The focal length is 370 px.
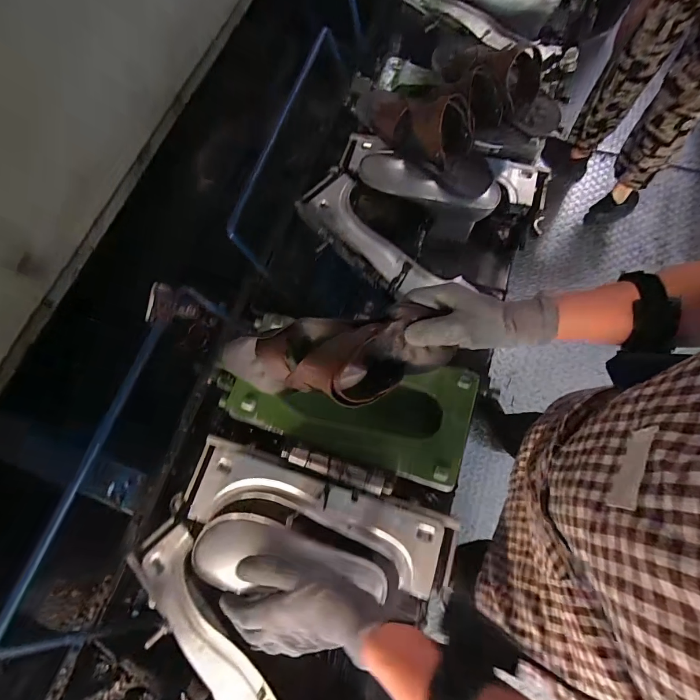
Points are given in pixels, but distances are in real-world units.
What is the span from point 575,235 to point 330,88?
4.022 feet

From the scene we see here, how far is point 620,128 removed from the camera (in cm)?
173.7

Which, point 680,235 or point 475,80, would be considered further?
point 680,235

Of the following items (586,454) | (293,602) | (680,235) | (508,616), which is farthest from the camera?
(680,235)

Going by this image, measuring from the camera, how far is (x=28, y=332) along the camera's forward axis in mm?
857

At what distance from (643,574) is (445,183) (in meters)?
0.598

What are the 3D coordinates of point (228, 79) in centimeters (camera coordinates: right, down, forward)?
(-42.5, -94.3, 127.5)

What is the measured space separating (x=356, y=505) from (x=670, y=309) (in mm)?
412

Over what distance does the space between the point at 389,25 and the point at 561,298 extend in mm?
946

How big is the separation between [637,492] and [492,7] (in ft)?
3.558

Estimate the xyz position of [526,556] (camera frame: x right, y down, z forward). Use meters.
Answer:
(0.247, 0.290, 0.513)

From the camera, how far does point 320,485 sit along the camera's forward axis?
1.608ft

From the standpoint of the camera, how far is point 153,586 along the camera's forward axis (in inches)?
18.73

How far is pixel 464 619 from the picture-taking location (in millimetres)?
334

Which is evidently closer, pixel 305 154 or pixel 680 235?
pixel 305 154

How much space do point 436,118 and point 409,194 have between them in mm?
121

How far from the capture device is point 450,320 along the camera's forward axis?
15.30 inches

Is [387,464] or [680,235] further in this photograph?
[680,235]

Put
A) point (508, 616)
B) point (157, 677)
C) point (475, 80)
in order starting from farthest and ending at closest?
1. point (475, 80)
2. point (157, 677)
3. point (508, 616)

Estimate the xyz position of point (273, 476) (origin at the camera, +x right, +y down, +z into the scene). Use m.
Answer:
(-0.104, 0.171, 0.494)

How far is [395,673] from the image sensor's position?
31.1 centimetres

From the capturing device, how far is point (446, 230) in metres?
0.753

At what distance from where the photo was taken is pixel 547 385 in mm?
1355
